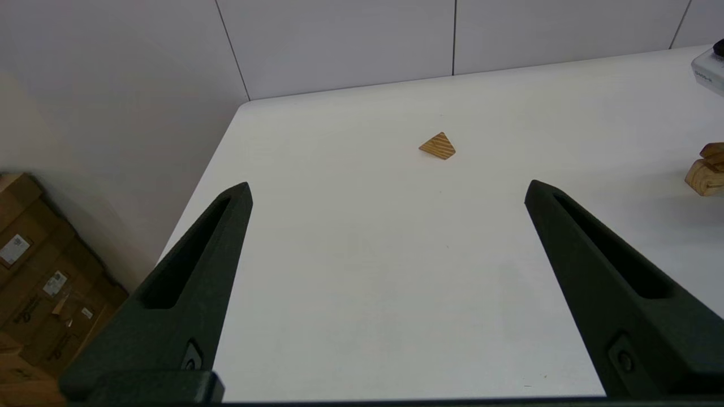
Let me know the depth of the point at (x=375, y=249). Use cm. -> Its depth is about 38.5 cm.
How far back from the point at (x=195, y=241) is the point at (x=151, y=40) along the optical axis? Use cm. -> Close to 55.4 cm.
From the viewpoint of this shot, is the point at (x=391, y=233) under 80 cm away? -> yes
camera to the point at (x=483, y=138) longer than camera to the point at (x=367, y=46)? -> no
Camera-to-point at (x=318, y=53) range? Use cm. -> The point at (x=318, y=53) sits about 67.0 cm away.
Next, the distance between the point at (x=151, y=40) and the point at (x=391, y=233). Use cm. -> Somewhere around 57.7 cm.
